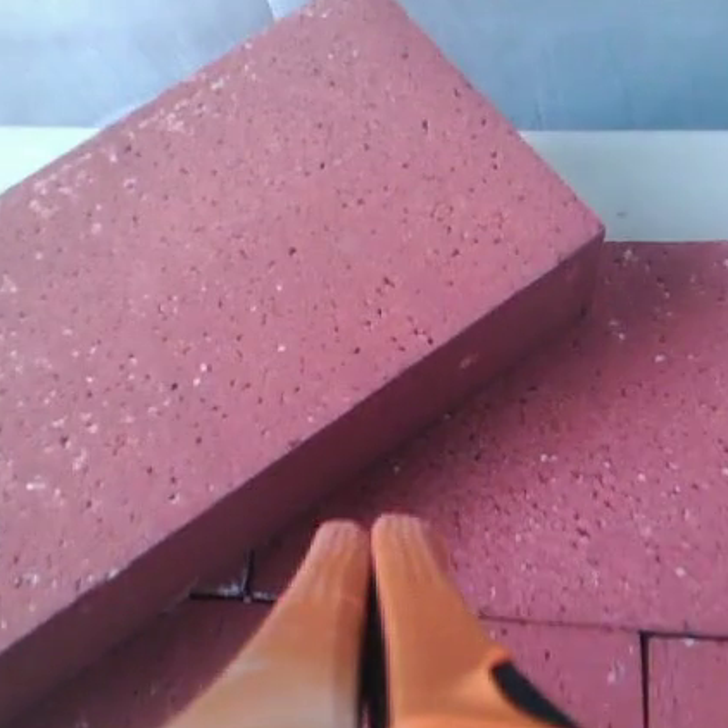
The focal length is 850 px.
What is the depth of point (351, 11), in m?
0.258
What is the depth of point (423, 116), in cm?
24.0
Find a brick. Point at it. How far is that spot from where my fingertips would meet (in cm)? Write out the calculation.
Where the fingertips would meet: at (374, 583), depth ≈ 12.0 cm
Brick: at (107, 380), depth ≈ 22.4 cm
Forward = object depth - fingertip depth = 22.4 - 12.0 = 10.4 cm
Right of the fingertips ≈ -7.0 cm
Down from the fingertips ≈ -2.6 cm
Distance = √(forward² + right² + down²) = √(10.4² + (-7.0)² + (-2.6)²) = 12.8 cm
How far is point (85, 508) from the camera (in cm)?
21.1
